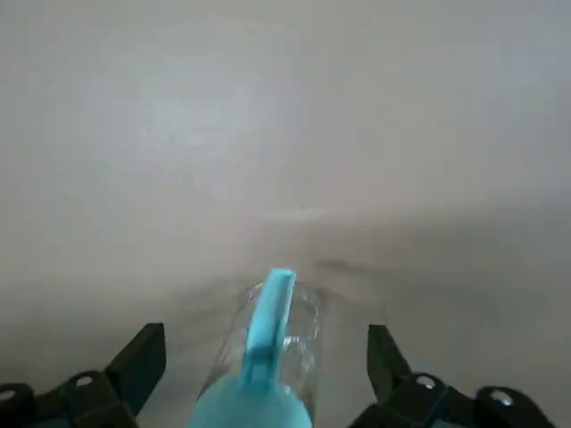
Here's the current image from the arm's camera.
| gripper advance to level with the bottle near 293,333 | 7 in |
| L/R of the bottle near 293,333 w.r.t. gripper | right |
